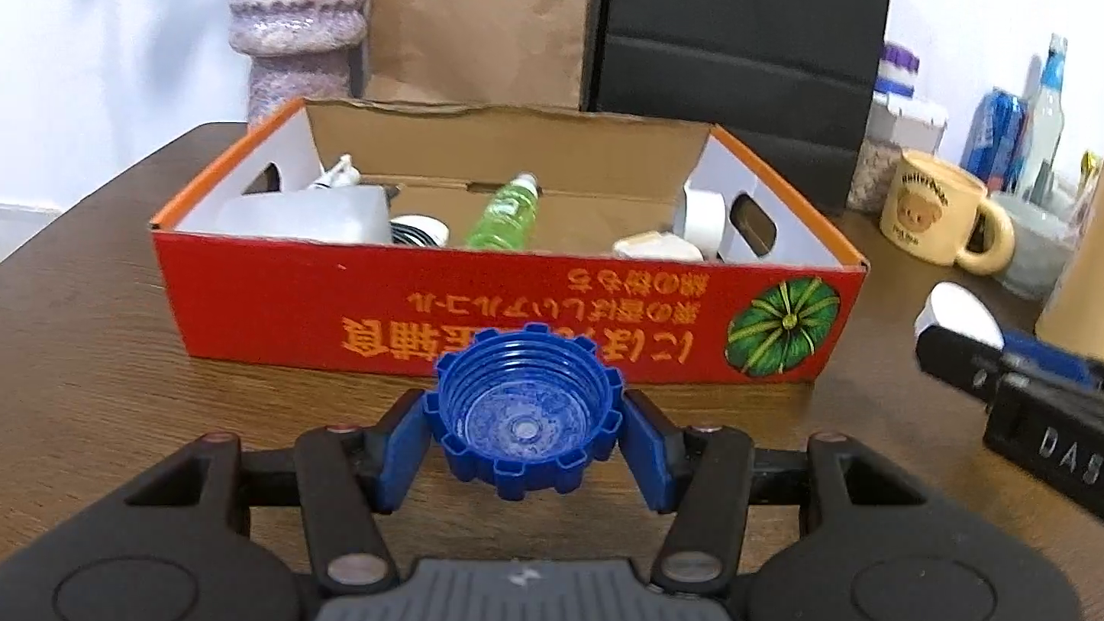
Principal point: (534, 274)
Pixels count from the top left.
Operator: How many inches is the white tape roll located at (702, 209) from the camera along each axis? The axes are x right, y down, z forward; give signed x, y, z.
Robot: (4.5, -1.3, 14.1)
